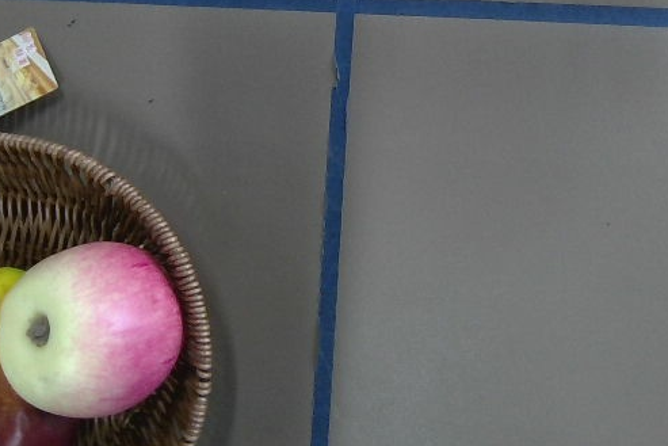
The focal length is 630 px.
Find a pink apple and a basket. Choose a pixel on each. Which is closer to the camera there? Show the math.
Pink apple: at (88, 327), depth ≈ 27.1 cm
Basket: at (37, 198), depth ≈ 35.2 cm
Comparison: 27.1 < 35.2
Closer: pink apple
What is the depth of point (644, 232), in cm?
33.4
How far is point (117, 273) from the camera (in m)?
0.290
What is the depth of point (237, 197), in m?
0.353
